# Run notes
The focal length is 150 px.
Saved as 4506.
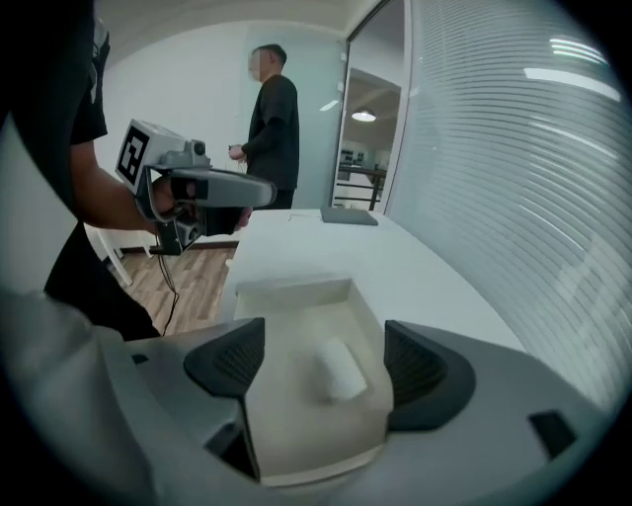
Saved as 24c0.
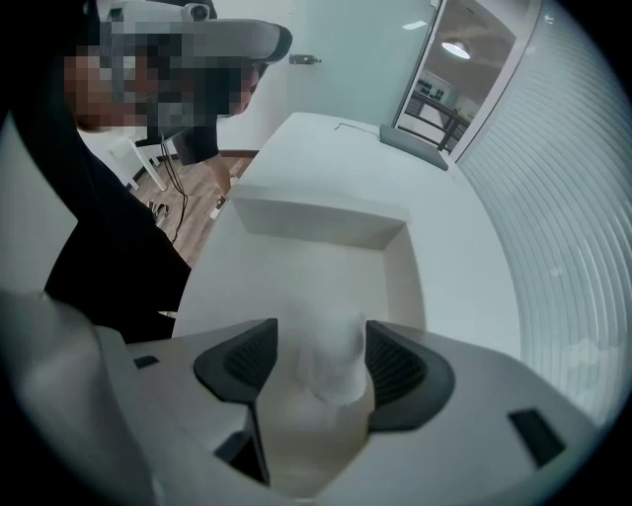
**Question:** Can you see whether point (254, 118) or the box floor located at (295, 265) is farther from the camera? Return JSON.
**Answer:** {"answer": "point (254, 118)"}

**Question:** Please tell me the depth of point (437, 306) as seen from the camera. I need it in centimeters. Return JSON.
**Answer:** {"answer_cm": 14.6}

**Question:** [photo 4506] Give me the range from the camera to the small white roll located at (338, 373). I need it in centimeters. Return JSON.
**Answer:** {"answer_cm": 15.0}

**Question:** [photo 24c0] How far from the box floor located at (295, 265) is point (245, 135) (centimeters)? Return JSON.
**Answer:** {"answer_cm": 188.1}

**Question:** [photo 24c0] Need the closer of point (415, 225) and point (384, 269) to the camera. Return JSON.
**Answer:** {"answer": "point (384, 269)"}

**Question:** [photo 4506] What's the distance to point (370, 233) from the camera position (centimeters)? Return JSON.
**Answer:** {"answer_cm": 49.3}

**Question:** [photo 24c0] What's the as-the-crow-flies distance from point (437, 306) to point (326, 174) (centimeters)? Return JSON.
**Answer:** {"answer_cm": 25.1}

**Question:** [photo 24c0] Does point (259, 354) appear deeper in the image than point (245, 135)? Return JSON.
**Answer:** {"answer": false}

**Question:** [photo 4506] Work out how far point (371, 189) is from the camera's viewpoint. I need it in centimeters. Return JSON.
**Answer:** {"answer_cm": 202.2}

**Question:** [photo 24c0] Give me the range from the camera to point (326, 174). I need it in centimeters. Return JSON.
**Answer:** {"answer_cm": 23.2}

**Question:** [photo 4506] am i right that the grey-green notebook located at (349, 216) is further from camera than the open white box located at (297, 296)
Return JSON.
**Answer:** {"answer": true}

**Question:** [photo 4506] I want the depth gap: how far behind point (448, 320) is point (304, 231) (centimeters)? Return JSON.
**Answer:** {"answer_cm": 25.2}

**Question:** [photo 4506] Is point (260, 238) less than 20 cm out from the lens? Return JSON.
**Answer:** {"answer": false}

